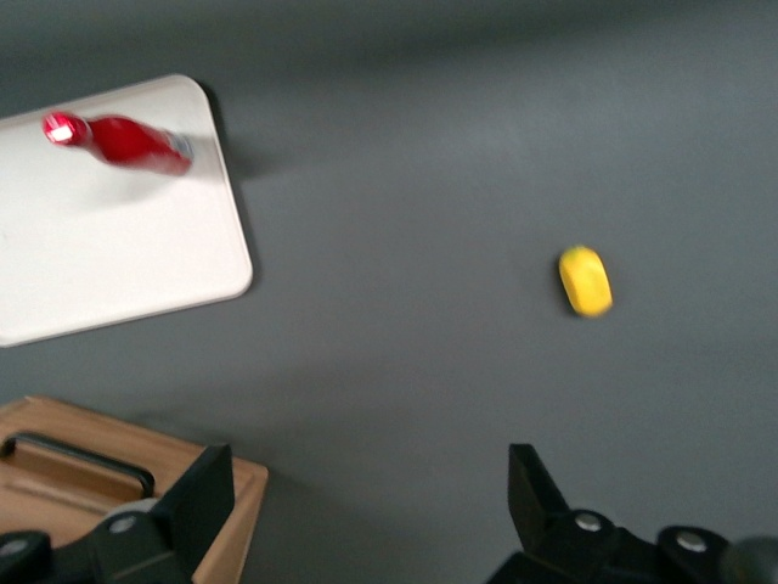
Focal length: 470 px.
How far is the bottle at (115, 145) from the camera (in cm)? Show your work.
Actual size ~ 4.4 cm
Opposite edges: (111, 163), (123, 117)
Apparent size = sqrt((123 - 111)**2 + (163 - 117)**2) = 48 px
Depth = focal length * actual size / apparent size = 470 * 4.4 / 48 = 43.1 cm
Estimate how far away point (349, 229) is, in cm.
57.6
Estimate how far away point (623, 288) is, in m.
0.576
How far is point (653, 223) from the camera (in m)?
0.563
